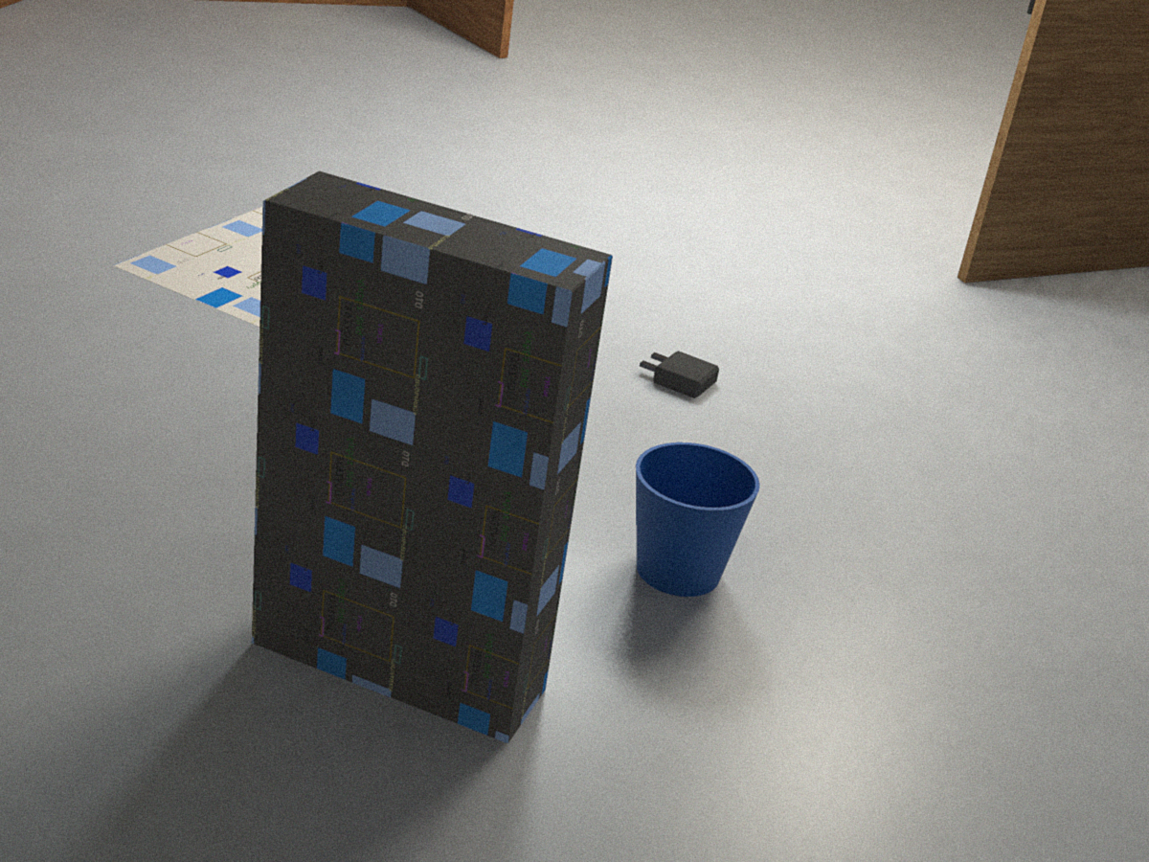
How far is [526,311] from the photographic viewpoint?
761 millimetres

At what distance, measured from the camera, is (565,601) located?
103.0 cm

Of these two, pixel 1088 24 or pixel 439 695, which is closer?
pixel 439 695

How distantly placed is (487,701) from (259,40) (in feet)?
4.60

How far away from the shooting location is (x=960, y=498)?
48.05 inches

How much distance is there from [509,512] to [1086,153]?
1028mm

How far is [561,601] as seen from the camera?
1.03 metres

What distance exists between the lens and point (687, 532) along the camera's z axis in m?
1.01

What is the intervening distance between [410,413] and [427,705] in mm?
200

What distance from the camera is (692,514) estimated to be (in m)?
1.00

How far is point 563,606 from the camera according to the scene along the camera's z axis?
1024 millimetres

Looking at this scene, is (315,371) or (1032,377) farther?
(1032,377)

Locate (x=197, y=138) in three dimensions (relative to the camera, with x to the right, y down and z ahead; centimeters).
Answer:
(-43.1, -33.5, 169.5)

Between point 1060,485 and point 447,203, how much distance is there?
2.378ft

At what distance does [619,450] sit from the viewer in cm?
121.5

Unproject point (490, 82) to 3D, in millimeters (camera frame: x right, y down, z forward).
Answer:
(-114, -474, 2015)

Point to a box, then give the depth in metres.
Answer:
(418, 444), 0.825 metres

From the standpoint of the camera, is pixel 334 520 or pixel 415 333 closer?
pixel 415 333
